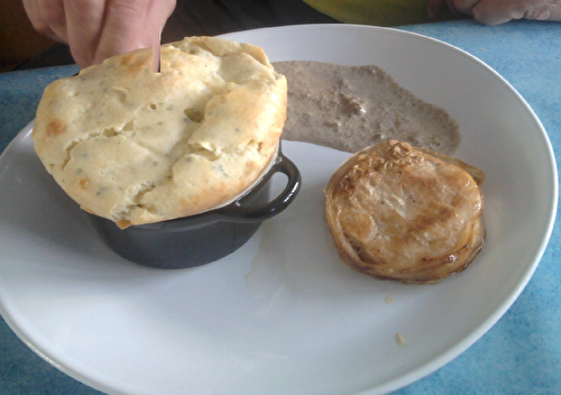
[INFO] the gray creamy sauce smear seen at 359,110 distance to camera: 15.7 in
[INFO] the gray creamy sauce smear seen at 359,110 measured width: 2.1 in
